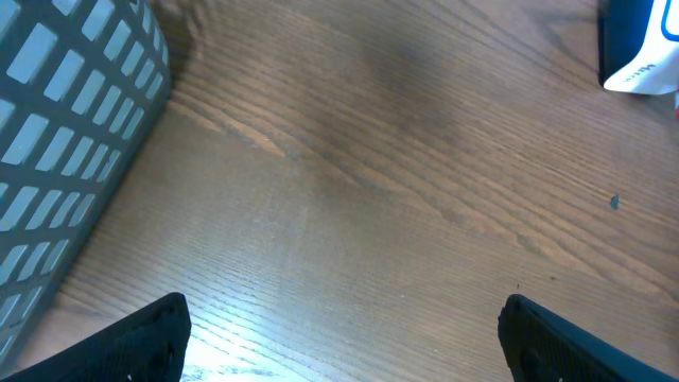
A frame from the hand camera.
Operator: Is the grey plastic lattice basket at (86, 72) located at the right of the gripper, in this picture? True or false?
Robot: False.
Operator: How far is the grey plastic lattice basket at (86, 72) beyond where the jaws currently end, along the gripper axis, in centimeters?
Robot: 13.3
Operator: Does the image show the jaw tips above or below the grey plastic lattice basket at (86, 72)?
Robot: Below.
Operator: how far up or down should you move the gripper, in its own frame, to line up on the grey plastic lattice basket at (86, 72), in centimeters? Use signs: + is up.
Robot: 4.8
